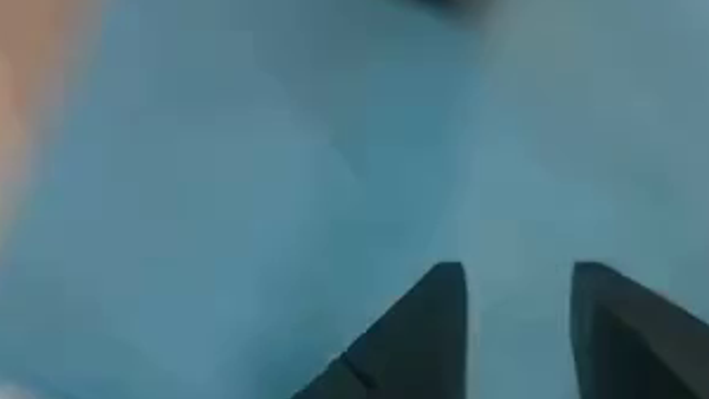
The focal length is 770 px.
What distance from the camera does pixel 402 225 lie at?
0.165 metres

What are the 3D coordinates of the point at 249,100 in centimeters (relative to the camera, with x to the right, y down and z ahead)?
(-2.5, -2.5, 19.4)

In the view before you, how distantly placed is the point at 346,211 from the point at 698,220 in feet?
0.243

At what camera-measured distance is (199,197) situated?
0.189m

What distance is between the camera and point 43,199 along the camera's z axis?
0.682 feet

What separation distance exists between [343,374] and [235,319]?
4.05 inches

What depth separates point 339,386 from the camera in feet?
0.229

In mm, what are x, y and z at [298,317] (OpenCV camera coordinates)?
(-11, 25, 166)

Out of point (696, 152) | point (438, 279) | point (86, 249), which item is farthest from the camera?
point (86, 249)

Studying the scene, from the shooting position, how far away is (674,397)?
0.224 feet

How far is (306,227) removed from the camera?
0.571ft

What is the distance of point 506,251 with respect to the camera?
0.153 m

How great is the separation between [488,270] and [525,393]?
2.5 centimetres

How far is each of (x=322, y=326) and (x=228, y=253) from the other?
31 millimetres

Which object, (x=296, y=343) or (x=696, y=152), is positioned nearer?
(x=696, y=152)

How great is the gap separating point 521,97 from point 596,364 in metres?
0.084

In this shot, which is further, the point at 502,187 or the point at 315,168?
the point at 315,168

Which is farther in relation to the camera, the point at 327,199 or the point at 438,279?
the point at 327,199

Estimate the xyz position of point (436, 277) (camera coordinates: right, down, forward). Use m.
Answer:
(0.011, 0.010, 0.097)

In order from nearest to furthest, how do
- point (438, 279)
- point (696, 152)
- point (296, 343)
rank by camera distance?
point (438, 279)
point (696, 152)
point (296, 343)

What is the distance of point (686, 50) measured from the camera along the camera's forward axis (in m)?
0.153

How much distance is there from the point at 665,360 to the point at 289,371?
102 millimetres

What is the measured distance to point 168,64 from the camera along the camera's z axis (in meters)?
0.208
